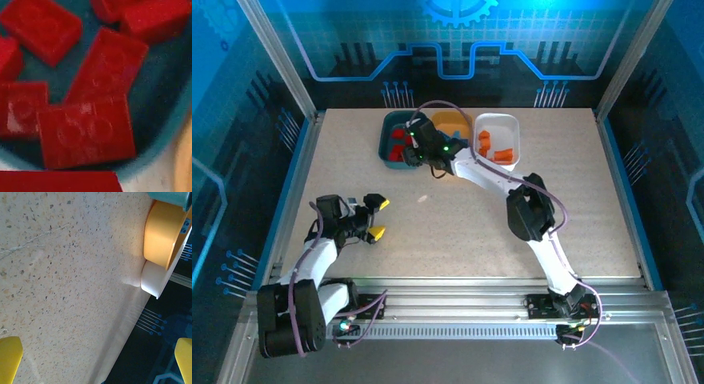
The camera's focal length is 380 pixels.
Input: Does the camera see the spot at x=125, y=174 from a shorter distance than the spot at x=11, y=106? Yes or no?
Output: Yes
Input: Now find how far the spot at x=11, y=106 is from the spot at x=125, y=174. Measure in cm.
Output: approx 8.7 cm
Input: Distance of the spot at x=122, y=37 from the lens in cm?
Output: The depth is 23.6 cm.
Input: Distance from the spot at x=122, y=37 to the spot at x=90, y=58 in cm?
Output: Straight line: 2.3 cm.
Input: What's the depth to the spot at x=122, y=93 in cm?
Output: Its depth is about 22.8 cm.
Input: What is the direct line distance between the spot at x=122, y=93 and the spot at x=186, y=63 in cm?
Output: The distance is about 4.5 cm.
